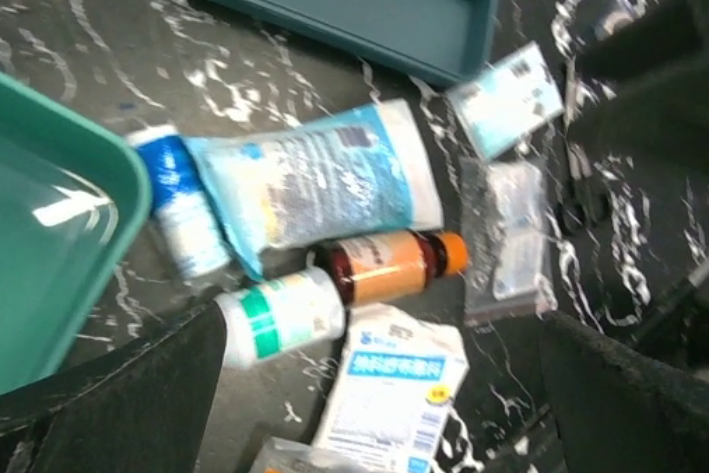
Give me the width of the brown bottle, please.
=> About 40 mm.
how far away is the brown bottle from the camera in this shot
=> About 335 mm.
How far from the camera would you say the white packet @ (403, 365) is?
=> About 370 mm.
